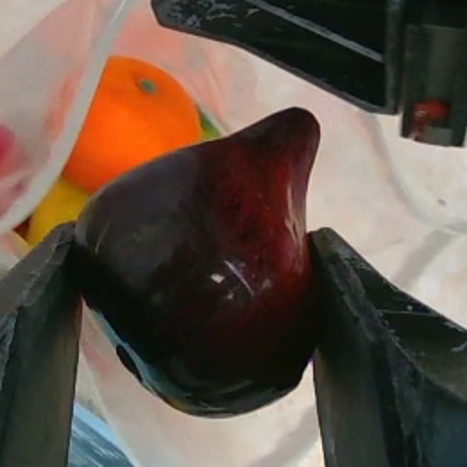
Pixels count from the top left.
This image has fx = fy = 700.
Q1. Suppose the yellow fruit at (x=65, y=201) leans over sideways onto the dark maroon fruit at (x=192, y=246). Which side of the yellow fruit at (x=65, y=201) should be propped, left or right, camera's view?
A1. right

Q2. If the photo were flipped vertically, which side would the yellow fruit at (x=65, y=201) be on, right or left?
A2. left

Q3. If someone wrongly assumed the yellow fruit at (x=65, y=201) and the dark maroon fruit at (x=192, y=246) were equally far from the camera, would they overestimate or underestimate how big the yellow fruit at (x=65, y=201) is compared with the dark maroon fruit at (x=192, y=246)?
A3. underestimate

